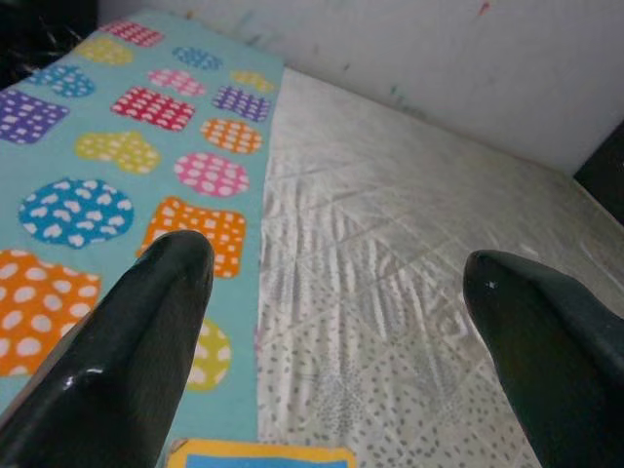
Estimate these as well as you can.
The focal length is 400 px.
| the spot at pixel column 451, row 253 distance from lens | 0.77 m. |
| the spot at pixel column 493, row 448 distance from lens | 0.47 m. |
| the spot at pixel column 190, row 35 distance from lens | 1.10 m. |
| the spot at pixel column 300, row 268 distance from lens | 0.58 m. |
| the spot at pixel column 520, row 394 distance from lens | 0.08 m. |
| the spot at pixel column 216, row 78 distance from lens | 0.96 m. |
